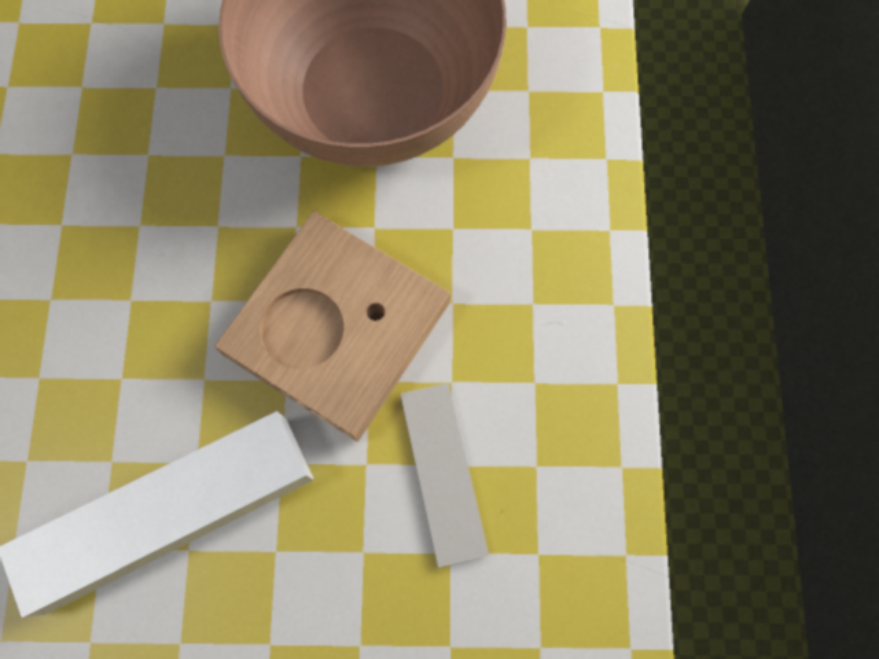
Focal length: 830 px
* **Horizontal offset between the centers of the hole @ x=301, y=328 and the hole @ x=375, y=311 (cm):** 4 centimeters
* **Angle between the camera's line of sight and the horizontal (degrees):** 74 deg
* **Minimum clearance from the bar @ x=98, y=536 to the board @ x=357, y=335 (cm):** 1 centimeter
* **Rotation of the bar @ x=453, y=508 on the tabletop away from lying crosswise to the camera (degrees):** 77 deg
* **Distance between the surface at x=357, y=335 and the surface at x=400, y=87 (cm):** 14 centimeters
